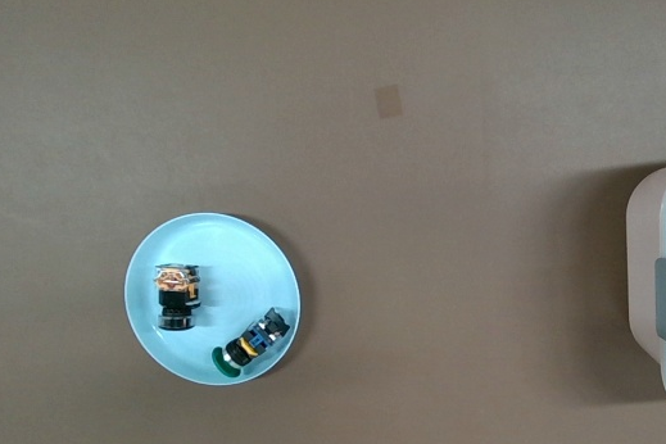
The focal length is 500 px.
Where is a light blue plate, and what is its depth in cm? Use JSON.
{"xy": [248, 277], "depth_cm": 52.8}
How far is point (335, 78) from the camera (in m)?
0.490
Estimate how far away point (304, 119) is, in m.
0.498
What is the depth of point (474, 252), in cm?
52.1
